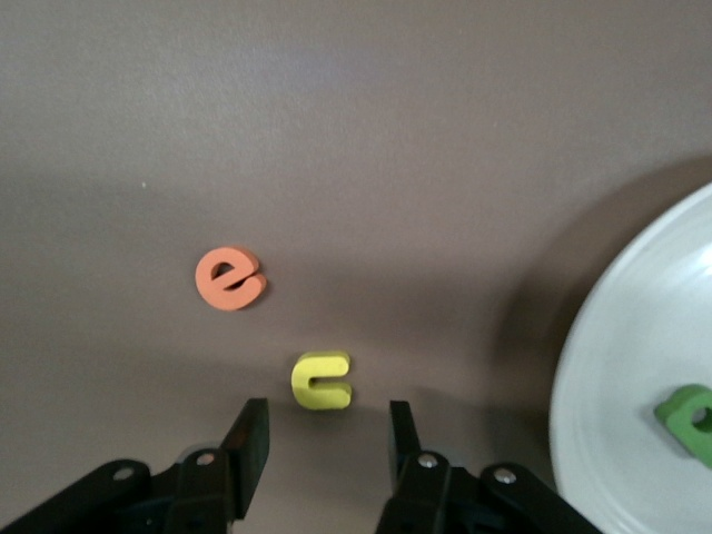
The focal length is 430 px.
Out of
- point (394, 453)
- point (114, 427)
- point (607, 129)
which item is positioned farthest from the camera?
point (114, 427)

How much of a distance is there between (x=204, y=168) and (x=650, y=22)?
0.595 ft

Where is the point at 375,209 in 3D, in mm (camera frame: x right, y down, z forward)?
(7, -24, 175)

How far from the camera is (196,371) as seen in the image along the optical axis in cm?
18.7

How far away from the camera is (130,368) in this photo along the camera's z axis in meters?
0.187

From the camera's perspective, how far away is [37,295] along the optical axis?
0.601 ft

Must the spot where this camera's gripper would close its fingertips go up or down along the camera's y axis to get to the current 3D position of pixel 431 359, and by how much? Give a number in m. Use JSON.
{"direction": "up", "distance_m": 0.021}

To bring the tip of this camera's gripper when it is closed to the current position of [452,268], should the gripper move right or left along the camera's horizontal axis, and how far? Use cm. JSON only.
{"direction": "right", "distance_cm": 4.9}

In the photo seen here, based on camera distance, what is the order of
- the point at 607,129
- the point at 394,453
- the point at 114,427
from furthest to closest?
the point at 114,427, the point at 607,129, the point at 394,453

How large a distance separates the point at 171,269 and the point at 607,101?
0.617ft

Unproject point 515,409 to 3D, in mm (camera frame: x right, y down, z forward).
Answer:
(68, 61, 185)

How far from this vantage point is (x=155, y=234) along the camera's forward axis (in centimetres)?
17.8

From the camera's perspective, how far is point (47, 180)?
176 mm

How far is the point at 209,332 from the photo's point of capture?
0.184 metres

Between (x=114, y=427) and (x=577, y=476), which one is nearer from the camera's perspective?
(x=577, y=476)

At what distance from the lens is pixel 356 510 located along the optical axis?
0.640 ft

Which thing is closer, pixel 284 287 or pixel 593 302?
pixel 593 302

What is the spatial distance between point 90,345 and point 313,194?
118mm

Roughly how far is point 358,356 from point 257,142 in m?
0.098

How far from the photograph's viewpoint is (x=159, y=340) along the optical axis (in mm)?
185

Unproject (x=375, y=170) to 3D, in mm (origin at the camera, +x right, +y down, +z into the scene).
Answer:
(7, -39, 173)

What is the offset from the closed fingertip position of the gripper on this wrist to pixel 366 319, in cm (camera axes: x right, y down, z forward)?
(1.4, -3.8, 1.8)

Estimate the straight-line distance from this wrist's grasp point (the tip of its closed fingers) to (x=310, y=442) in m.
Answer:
0.034

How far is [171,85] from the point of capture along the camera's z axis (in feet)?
0.555

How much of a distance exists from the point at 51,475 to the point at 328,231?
0.170m
